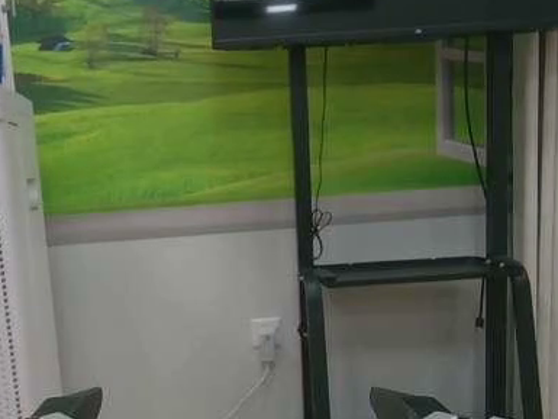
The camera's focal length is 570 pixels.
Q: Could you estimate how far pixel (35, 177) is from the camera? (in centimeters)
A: 128 cm
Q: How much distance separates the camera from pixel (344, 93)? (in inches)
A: 65 in
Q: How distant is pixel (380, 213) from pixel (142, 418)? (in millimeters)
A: 914 mm
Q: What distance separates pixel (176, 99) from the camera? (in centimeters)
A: 158 cm
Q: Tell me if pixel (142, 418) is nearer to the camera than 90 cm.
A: no
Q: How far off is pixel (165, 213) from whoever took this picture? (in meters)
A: 1.59 m
